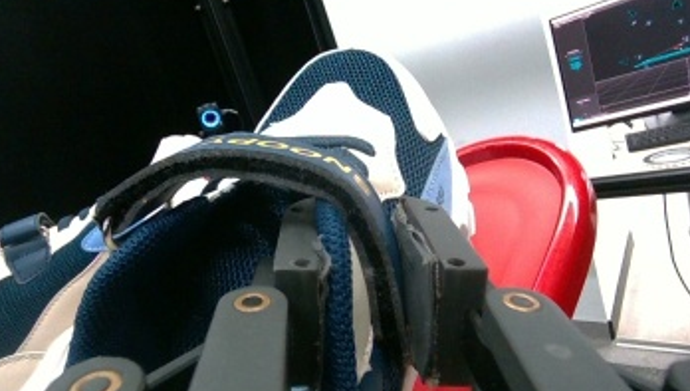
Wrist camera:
The surface at 276,8 lies at roughly 142.3cm from the camera.
The surface at 389,368 lies at roughly 9.4cm from the camera.
The surface at 230,306 lies at roughly 6.8cm from the camera.
The surface at 46,8 lies at roughly 106.2cm from the camera.
The surface at 205,20 lies at roughly 139.8cm from the camera.
The surface at 290,316 lies at roughly 7.4cm from the camera.
The surface at 625,282 is at a depth of 186.1cm.
